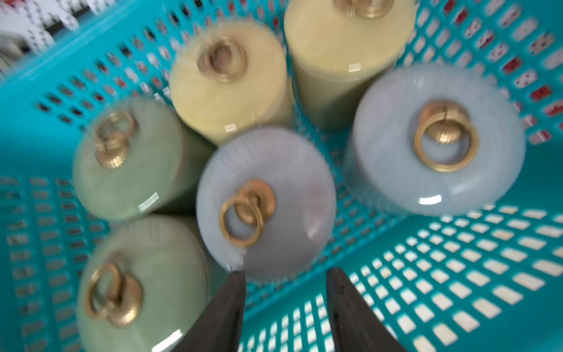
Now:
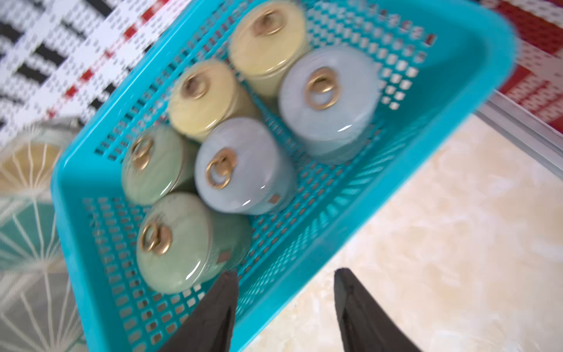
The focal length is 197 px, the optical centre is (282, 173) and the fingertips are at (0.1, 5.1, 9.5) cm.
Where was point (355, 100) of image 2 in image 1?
[484, 177]
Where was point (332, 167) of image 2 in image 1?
[371, 213]
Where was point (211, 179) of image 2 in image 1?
[227, 224]
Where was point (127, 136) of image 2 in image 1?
[95, 94]
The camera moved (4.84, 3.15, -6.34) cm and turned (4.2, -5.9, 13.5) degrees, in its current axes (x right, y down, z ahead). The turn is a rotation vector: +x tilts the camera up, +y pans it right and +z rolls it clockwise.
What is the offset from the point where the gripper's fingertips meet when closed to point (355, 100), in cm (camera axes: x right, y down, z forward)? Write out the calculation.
Same point in image 1: (484, 177)
Lens distortion: small
Without the rotation = (484, 177) rotated by (-4.2, 5.9, -13.5) degrees = (526, 137)
Disparity in x = 526 − 355 = 171 px
Pixels from centre = 526 − 282 = 244 px
Depth = (focal length × move right − pixels from centre × move ahead) / disparity = (197 × 4.84 − 244 × (-6.34)) / 171 = (953.48 − (-1546.96)) / 171 = 2500.44 / 171 = 14.6 cm
Right of the camera ≈ 5.4 cm
Down from the camera ≈ -5.0 cm
Offset = (right, down, depth) − fingertips = (5.4, -5.0, 14.6) − (0.1, 5.1, 9.5) = (5.3, -10.1, 5.1) cm
Between the fingers? no
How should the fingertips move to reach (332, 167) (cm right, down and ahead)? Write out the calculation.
Same point in image 1: (371, 213)
Lens distortion: small
Without the rotation = (371, 213) rotated by (-4.2, 5.9, -13.5) degrees = (407, 205)
Disparity in x = 407 − 332 = 75 px
Pixels from centre = 407 − 282 = 125 px
Depth = (focal length × move right − pixels from centre × move ahead) / disparity = (197 × 4.84 − 125 × (-6.34)) / 75 = (953.48 − (-792.5)) / 75 = 1745.98 / 75 = 23.3 cm
Right of the camera = (x − centre x) × depth / focal length = (332 − 282) × 23.3 / 197 = 5.9 cm
Down from the camera = (y − centre y) × depth / focal length = (167 − 173) × 23.3 / 197 = -0.7 cm
Offset = (right, down, depth) − fingertips = (5.9, -0.7, 23.3) − (0.1, 5.1, 9.5) = (5.8, -5.8, 13.8) cm
Between the fingers? no
